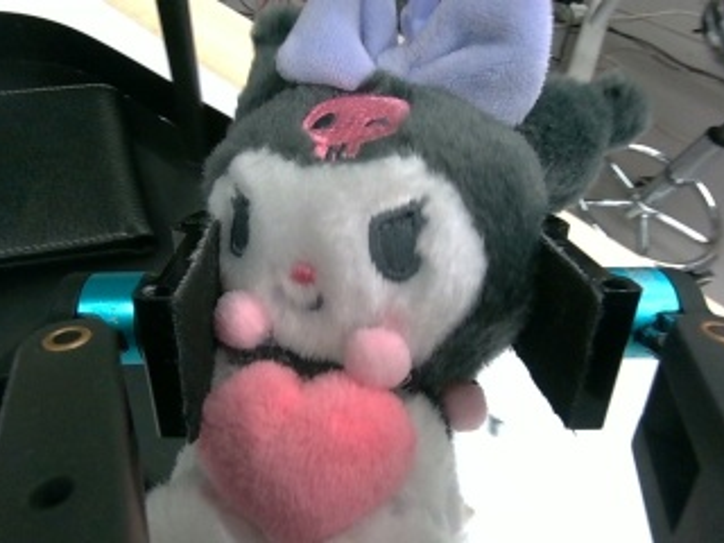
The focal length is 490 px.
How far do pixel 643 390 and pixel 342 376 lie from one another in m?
0.208

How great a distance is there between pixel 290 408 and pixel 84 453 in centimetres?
3.5

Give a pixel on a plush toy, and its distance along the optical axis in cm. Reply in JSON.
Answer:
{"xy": [356, 281], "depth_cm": 8.7}

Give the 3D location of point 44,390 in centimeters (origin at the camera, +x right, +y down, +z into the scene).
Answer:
(-4.0, 1.5, 5.8)

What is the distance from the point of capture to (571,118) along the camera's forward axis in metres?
0.114

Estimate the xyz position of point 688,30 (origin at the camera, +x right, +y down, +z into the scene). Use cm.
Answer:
(105.1, -77.9, 166.1)

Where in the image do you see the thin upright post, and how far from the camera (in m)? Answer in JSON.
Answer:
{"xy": [179, 69], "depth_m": 0.195}

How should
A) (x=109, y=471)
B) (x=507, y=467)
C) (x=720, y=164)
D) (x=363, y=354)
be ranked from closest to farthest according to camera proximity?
1. (x=109, y=471)
2. (x=363, y=354)
3. (x=507, y=467)
4. (x=720, y=164)

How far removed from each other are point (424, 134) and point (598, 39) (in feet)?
5.236

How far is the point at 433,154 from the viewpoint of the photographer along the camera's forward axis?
0.296 ft

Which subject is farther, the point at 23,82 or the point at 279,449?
the point at 23,82

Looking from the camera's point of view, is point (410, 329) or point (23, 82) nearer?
point (410, 329)

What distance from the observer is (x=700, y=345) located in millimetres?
72

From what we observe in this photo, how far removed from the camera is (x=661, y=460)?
0.247 ft

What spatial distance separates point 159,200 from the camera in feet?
0.763

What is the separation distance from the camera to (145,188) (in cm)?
23.4

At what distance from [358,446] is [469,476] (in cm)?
14.6

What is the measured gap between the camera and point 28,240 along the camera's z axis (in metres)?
0.182

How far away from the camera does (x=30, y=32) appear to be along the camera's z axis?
244mm
